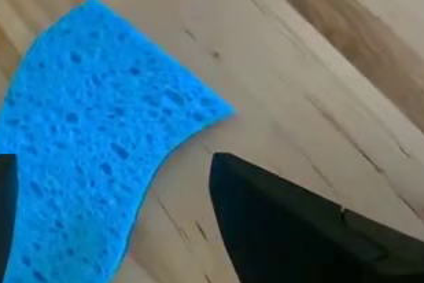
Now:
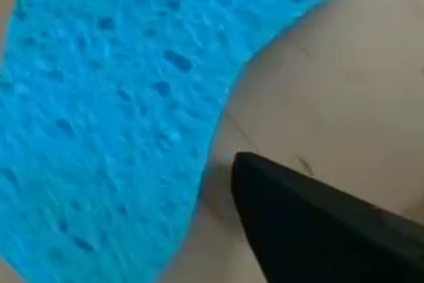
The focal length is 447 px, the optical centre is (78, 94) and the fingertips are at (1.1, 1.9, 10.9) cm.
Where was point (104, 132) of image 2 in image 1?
[63, 195]
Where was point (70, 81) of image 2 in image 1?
[42, 155]
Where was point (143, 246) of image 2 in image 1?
[83, 281]
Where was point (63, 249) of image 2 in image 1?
[24, 279]
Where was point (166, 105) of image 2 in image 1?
[108, 180]
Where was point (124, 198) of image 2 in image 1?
[72, 244]
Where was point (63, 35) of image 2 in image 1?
[40, 121]
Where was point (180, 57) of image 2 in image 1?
[120, 148]
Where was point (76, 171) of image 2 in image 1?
[40, 221]
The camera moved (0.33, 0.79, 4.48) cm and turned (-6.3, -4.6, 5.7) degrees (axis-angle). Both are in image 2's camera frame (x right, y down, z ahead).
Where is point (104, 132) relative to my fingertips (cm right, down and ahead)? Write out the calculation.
Match in image 1: (63, 195)
Lens distortion: small
With the camera's turn undone = (63, 195) rotated by (6.3, 4.6, -5.7) degrees = (106, 144)
Parallax in y = 144 - 132 = 12 px
Pixels from centre = 144 - 94 = 50 px
Depth = (focal length * move down - pixels from centre * move ahead) / parallax = (447 * 0.79 - 50 * 4.48) / 12 = (353.13 - 224) / 12 = 129.13 / 12 = 10.8 cm
Right of the camera = (x - centre x) * depth / focal length = (104 - 78) * 10.8 / 447 = 0.6 cm
Down from the camera = (y - centre y) * depth / focal length = (132 - 94) * 10.8 / 447 = 0.9 cm
From the fingertips = (right, down, depth) - fingertips = (0.6, 0.9, 10.8) - (1.1, 1.9, 10.9) = (-0.5, -1.0, -0.1) cm
Between the fingers? yes
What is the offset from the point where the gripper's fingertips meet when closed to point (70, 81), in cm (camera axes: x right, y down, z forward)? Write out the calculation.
Match in image 1: (42, 155)
Lens distortion: small
With the camera's turn undone = (42, 155) rotated by (6.3, 4.6, -5.7) degrees = (82, 107)
Parallax in y = 107 - 81 = 26 px
Pixels from centre = 107 - 94 = 13 px
Depth = (focal length * move down - pixels from centre * move ahead) / parallax = (447 * 0.79 - 13 * 4.48) / 26 = (353.13 - 58.24) / 26 = 294.89 / 26 = 11.3 cm
Right of the camera = (x - centre x) * depth / focal length = (70 - 78) * 11.3 / 447 = -0.2 cm
Down from the camera = (y - centre y) * depth / focal length = (81 - 94) * 11.3 / 447 = -0.3 cm
From the fingertips = (right, down, depth) - fingertips = (-0.2, -0.3, 11.3) - (1.1, 1.9, 10.9) = (-1.3, -2.2, 0.4) cm
Between the fingers? no
